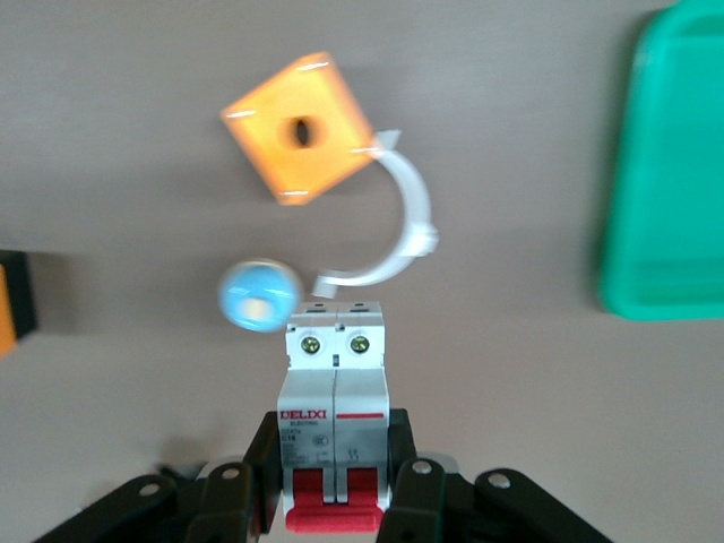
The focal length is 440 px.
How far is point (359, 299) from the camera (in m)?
0.407
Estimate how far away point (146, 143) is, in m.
0.351
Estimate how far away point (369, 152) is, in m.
0.308
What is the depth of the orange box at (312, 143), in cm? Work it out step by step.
Real size ≈ 8.0 cm
Opposite edges: (270, 79), (338, 182)
Size in the image = √((338 − 270)² + (182 − 79)²) = 123 px
Depth = focal length × real size / size in the image = 440 × 8.0 / 123 = 28.6 cm
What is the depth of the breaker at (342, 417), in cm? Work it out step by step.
Real size ≈ 3.6 cm
Opposite edges: (277, 417), (388, 417)
Size in the image = 388 − 277 = 111 px
Depth = focal length × real size / size in the image = 440 × 3.6 / 111 = 14.3 cm
